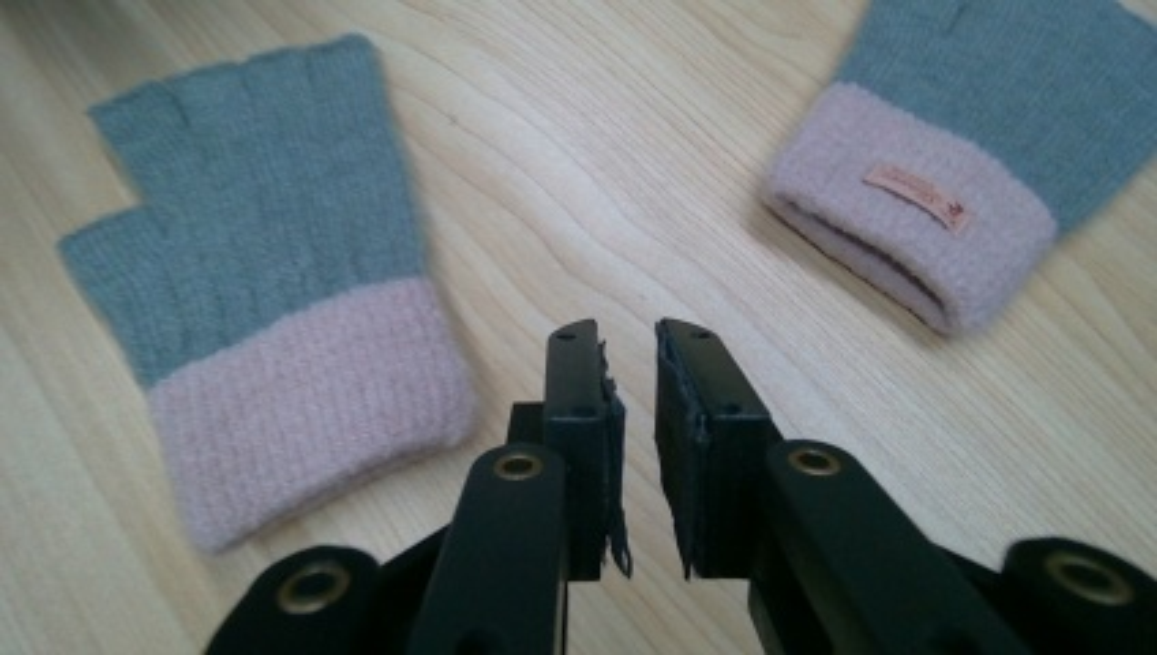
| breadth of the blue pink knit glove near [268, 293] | 9.6 cm |
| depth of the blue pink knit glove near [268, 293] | 18.5 cm |
